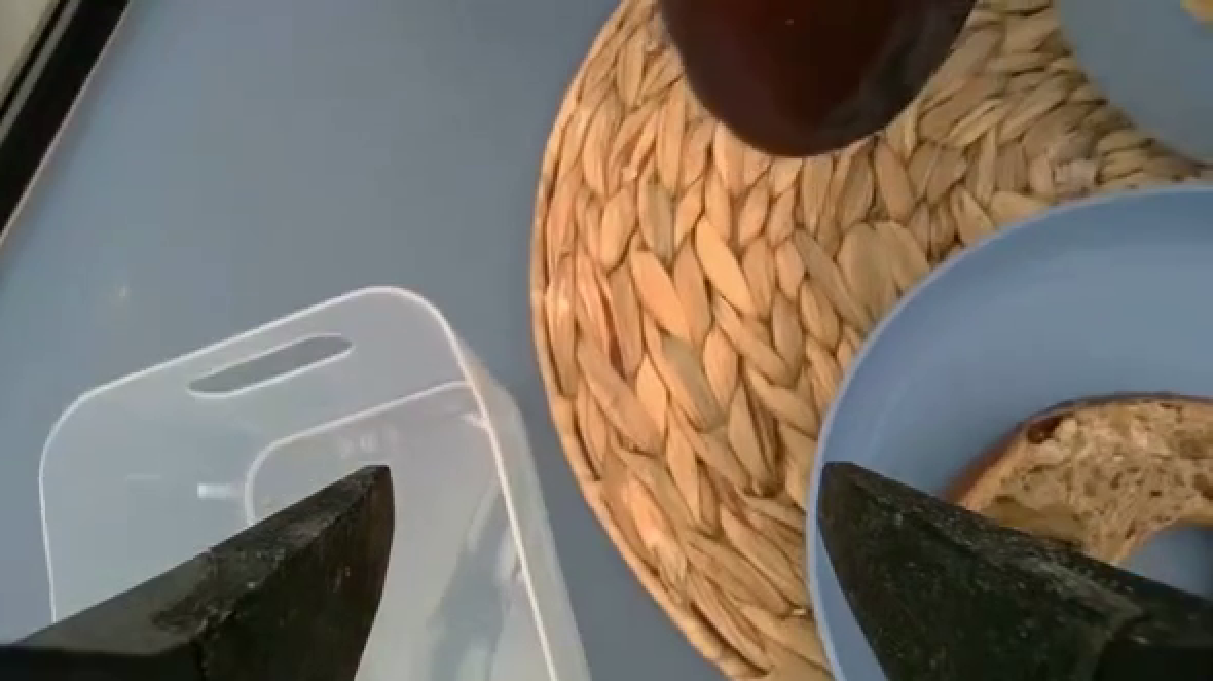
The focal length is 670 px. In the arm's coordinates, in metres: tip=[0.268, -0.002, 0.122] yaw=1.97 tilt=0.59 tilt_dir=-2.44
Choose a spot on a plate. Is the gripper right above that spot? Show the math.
Plate: at (1059, 317)
Spot straight below the gripper: (662, 505)
Offset right in the image ~ 0.119 m
Offset up in the image ~ 0.052 m
Image right, in the arm's axes = (cos(yaw), sin(yaw)) = (cos(1.97), sin(1.97)) = (-0.389, 0.921)
Image up, in the arm's axes = (-sin(yaw), cos(yaw)) = (-0.921, -0.389)
Move = offset right * image right + offset up * image up = 0.119 * (-0.389, 0.921) + 0.052 * (-0.921, -0.389) = (-0.094, 0.089) m
Target = tip + move = (0.268, -0.002) + (-0.094, 0.089) = (0.174, 0.087) m
Length of the move = sqrt((-0.094)**2 + 0.089**2) = 0.129 m
Lined up (within 0.02 m)? 0.129 >= 0.02, so no
